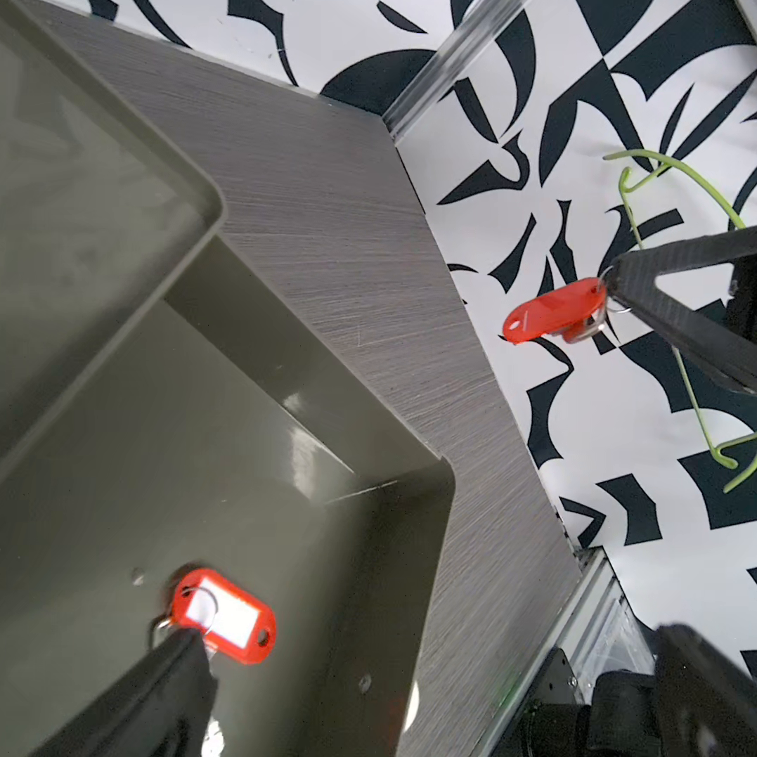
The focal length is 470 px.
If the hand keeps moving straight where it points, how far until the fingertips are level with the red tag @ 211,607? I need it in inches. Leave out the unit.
2.6
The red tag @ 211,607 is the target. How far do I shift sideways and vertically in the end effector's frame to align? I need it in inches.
3.3 left and 2.6 down
